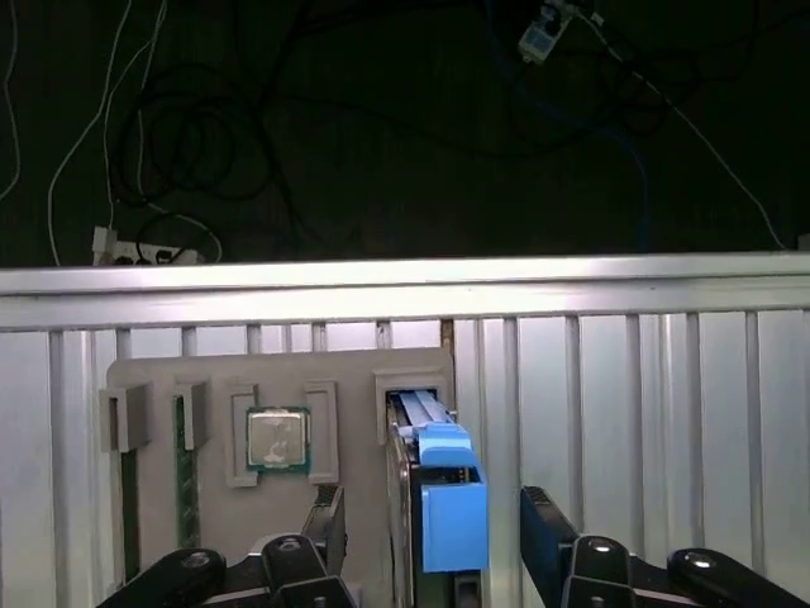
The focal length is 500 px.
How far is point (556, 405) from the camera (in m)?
0.32
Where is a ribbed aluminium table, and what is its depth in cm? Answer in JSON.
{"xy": [633, 405], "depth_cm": 31.9}
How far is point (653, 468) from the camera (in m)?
0.32
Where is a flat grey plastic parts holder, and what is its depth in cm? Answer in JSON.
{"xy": [356, 381], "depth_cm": 30.1}
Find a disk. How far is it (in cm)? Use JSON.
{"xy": [452, 525], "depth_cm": 15.3}
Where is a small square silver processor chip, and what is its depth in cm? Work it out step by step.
Pixel: (276, 441)
Edge pixels: (246, 439), (309, 439)
Size in the image = 309 - 246 = 63 px
True size: about 3.6 cm
Distance from the camera = focal length * true size / size in the image = 500 * 3.6 / 63 = 28.6 cm
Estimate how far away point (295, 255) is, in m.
1.14
